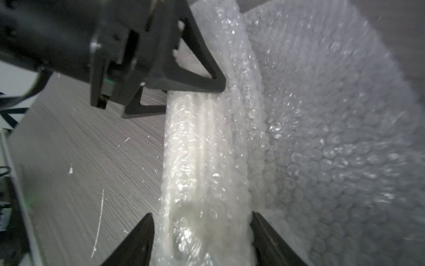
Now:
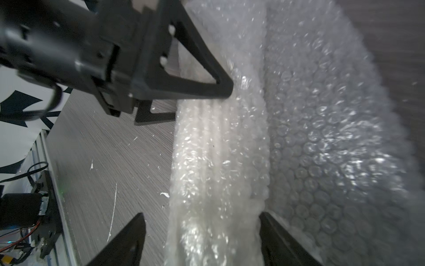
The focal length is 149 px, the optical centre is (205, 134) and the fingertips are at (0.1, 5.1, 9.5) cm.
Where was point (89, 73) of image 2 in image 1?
[105, 55]
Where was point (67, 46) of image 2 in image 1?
[67, 23]
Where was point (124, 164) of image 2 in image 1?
[114, 168]
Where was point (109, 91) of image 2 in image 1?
[117, 79]
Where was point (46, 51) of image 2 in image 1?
[37, 26]
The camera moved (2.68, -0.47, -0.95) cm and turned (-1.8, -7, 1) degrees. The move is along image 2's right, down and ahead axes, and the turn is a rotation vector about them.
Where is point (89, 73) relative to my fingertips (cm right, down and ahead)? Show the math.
Same point in image 1: (105, 55)
Lens distortion: small
With the camera's turn undone = (105, 55) rotated by (1.8, 7, -1) degrees = (127, 56)
Shift in x = 127 - 89 = 38 px
Pixels from centre = 127 - 205 = -78 px
Depth = (focal length · move right - pixels from centre · move ahead) / shift = (149 · 2.68 - (-78) · (-0.95)) / 38 = (399.32 - 74.1) / 38 = 325.22 / 38 = 8.6 cm
Right of the camera ≈ -6.6 cm
Down from the camera ≈ -3.3 cm
Offset = (right, down, depth) - fingertips = (-6.6, -3.3, 8.6) - (0.1, 5.1, 9.5) = (-6.7, -8.4, -0.9) cm
Between the fingers? no
